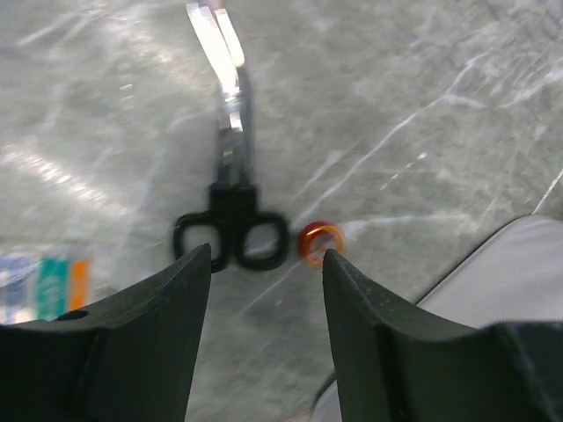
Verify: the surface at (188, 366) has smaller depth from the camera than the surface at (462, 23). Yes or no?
yes
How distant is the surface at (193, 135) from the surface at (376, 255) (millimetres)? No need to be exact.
126
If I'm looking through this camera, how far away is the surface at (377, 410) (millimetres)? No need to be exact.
72
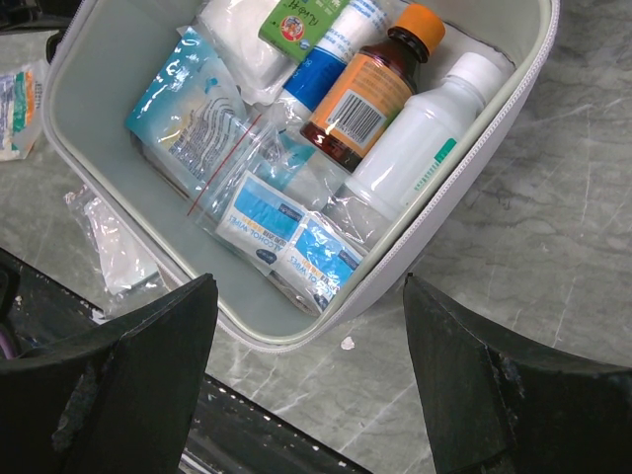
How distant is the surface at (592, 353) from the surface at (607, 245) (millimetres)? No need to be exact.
62
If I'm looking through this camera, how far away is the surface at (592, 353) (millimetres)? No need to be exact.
218
